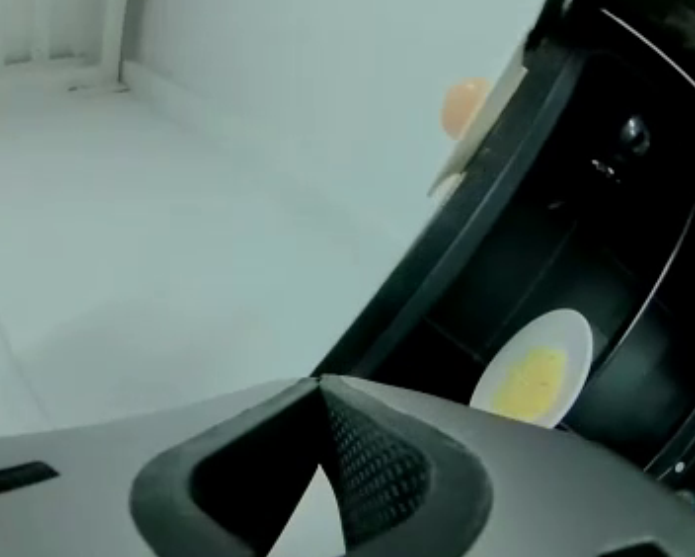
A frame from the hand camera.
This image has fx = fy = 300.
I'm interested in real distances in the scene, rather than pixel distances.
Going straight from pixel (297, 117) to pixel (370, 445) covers 105 cm.
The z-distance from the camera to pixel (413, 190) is 89 cm.
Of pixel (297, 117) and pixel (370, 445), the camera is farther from pixel (297, 117).
